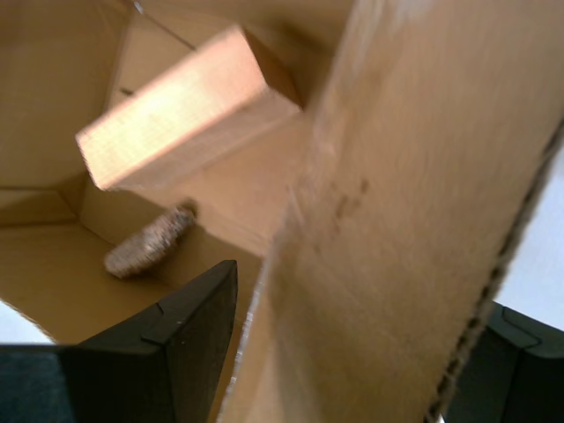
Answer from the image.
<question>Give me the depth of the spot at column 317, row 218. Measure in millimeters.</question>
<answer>87</answer>
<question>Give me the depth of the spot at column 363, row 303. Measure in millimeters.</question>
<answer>60</answer>
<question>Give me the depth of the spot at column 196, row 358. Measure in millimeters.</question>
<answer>72</answer>
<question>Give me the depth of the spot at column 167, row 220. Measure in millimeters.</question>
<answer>239</answer>
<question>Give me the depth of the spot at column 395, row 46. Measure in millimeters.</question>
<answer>73</answer>
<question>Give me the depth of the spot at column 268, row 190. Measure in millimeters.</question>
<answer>228</answer>
